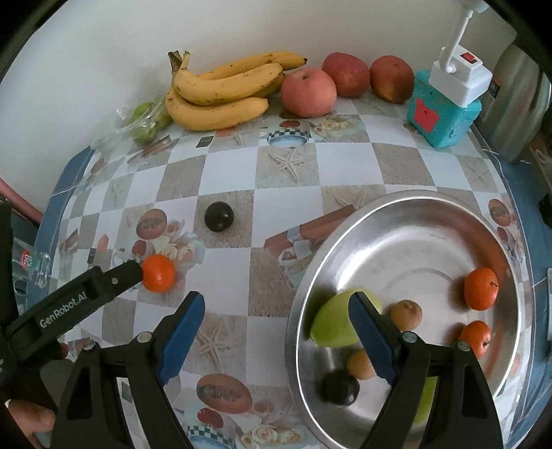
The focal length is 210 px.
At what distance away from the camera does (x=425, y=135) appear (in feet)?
0.670

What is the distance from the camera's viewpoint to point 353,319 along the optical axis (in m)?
0.102

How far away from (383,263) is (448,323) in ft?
0.299

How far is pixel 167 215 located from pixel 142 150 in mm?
175

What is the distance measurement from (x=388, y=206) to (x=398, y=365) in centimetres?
12.6

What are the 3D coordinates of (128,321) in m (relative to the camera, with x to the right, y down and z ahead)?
(-0.166, 0.095, 0.185)

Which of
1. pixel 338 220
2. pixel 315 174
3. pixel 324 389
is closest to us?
pixel 324 389

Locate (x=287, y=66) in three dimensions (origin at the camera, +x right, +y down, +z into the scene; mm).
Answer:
(18, -238, 225)

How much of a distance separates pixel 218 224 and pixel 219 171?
0.078 m

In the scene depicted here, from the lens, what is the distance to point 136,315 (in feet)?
0.611

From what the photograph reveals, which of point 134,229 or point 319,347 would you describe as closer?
point 319,347

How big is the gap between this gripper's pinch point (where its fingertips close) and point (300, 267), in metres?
0.054

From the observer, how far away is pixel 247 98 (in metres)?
0.236

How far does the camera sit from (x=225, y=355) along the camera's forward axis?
0.160 m

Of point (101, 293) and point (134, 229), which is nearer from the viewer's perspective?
point (101, 293)

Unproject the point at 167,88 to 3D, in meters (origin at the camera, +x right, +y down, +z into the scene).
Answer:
(-0.216, -0.299, 0.307)

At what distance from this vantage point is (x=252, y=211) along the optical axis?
205 mm

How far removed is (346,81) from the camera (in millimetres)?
224

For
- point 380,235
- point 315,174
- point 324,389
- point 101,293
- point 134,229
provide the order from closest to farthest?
point 101,293
point 324,389
point 380,235
point 315,174
point 134,229

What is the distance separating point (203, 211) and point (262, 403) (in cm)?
19.6

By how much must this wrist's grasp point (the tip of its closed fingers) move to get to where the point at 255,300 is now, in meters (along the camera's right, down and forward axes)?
(-0.017, 0.017, 0.045)

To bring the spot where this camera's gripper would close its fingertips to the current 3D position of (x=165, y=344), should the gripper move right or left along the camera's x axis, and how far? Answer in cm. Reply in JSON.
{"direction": "left", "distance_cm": 4.4}

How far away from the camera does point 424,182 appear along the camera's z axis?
0.184 metres

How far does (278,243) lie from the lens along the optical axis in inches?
7.46

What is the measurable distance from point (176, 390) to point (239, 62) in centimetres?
41.2

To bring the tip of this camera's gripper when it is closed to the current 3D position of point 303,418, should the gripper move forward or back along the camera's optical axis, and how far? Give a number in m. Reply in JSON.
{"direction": "back", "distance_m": 0.024}

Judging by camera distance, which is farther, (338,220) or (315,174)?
(315,174)
